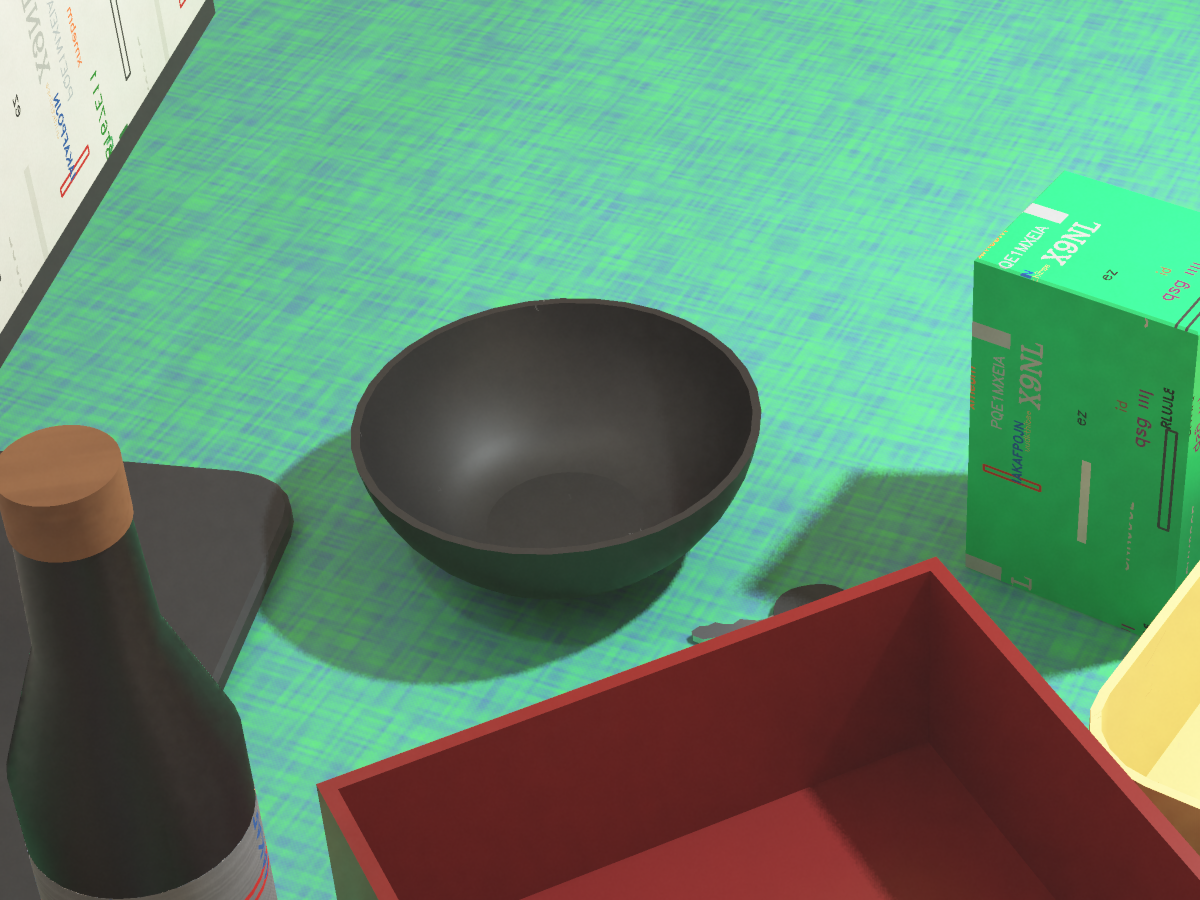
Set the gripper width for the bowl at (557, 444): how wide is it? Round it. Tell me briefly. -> Best guess: 14 centimeters.
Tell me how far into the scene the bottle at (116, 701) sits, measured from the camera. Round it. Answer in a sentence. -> I'd estimate 66 centimeters.
